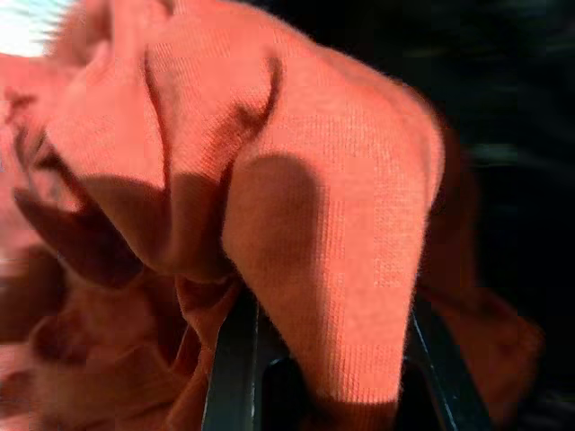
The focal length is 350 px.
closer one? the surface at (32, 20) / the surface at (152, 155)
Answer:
surface at (152, 155)
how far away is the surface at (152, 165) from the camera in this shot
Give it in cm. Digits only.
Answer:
7
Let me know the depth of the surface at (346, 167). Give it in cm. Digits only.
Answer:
6
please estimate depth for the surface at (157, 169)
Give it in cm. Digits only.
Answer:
7
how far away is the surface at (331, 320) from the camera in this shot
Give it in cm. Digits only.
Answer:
6
